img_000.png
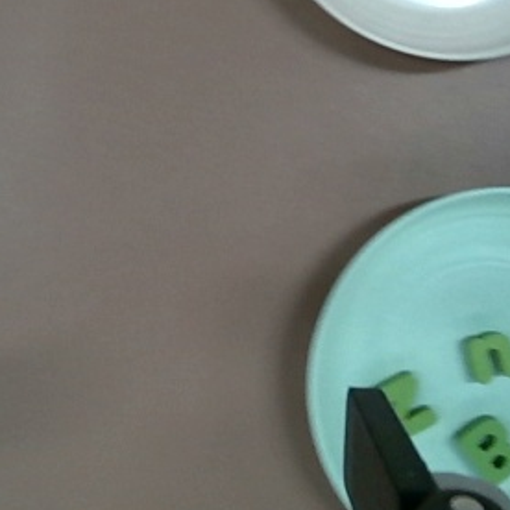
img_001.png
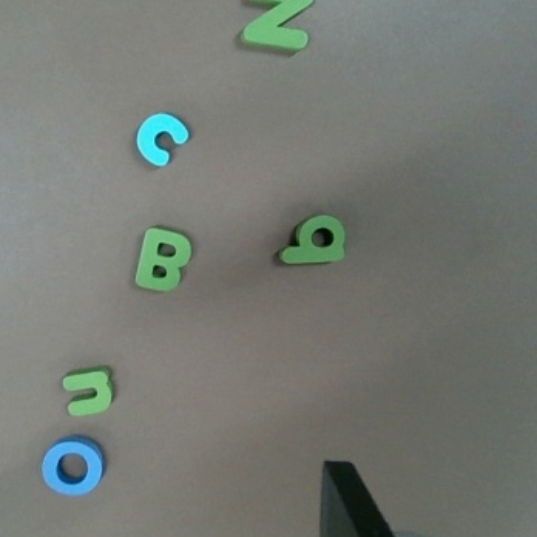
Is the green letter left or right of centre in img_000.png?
right
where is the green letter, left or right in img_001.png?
left
